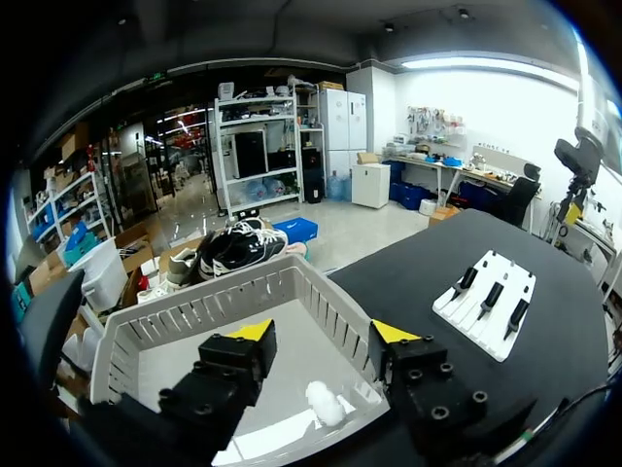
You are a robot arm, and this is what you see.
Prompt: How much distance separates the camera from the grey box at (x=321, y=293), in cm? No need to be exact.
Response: About 25cm from the camera.

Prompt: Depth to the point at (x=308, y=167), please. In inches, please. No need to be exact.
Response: It's roughly 122in from the lens.

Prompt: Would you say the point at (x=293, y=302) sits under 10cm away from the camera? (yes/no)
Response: No

